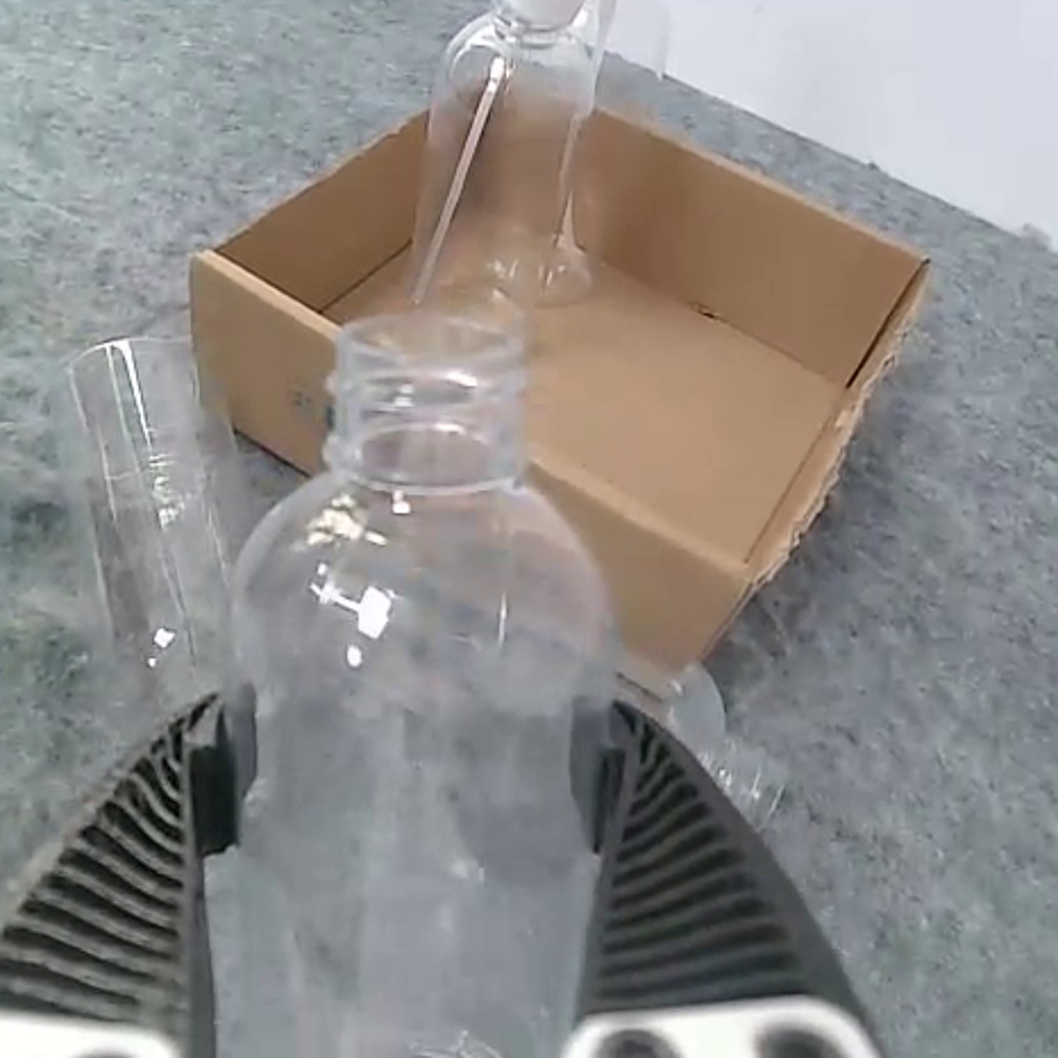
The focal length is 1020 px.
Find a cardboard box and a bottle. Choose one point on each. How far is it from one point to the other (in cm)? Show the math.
Cardboard box: pixel (695, 398), depth ≈ 33.0 cm
Bottle: pixel (514, 82), depth ≈ 26.0 cm
Gap across the image ≈ 9.5 cm
Depth gap = 33.0 − 26.0 = 7.0 cm
Distance = √(gap across the image² + depth gap²) = √(9.5² + 7.0²) = 11.8 cm
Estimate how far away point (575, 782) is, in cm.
12.4
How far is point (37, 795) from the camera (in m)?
0.216
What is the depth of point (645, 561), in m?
0.221
